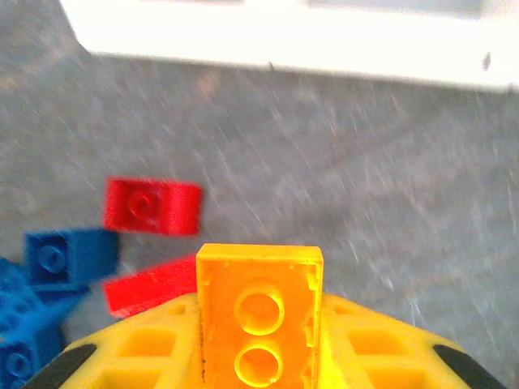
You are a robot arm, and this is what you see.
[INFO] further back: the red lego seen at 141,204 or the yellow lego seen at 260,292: the red lego
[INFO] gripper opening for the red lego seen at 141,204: 1.2 inches
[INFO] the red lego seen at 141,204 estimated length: 2.3 inches
